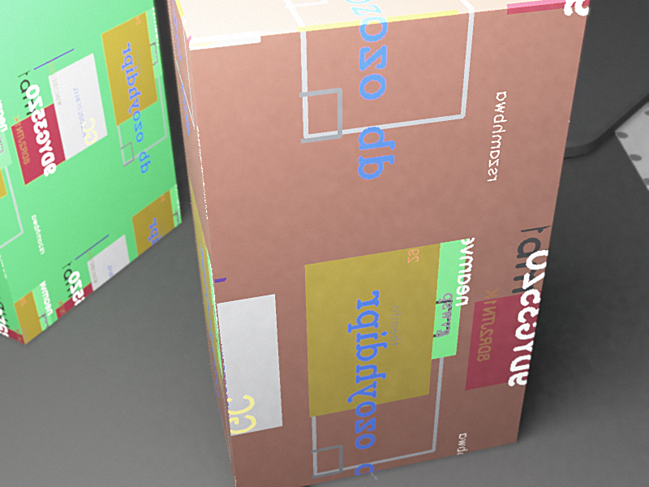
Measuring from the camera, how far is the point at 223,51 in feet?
0.664

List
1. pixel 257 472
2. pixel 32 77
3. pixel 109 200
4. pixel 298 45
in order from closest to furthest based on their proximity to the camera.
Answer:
pixel 298 45
pixel 257 472
pixel 32 77
pixel 109 200

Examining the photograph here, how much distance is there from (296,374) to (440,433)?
60 millimetres

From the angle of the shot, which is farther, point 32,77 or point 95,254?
point 95,254

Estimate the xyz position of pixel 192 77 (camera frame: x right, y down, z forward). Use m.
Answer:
(-0.030, -0.037, 0.205)

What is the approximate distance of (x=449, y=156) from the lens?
234mm

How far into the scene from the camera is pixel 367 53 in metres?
0.211

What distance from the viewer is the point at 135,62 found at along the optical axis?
0.358 metres

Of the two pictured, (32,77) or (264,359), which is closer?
(264,359)

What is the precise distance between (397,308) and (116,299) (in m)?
0.157

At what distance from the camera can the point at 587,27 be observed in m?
0.571

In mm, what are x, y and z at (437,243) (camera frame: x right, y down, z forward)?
(31, 0, 250)

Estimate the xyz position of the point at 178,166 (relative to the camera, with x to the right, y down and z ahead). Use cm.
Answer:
(-7.4, -3.9, 46.0)

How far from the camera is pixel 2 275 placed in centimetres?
33.4

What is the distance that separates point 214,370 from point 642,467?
14.7cm

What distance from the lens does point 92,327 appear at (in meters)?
0.361

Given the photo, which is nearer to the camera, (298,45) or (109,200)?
(298,45)

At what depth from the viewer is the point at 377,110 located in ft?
0.725

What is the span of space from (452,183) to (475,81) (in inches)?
1.14

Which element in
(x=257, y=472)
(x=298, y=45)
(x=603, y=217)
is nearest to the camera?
(x=298, y=45)

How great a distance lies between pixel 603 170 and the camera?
0.452 meters

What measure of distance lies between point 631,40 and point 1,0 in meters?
0.394

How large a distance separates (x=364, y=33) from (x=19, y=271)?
7.40 inches
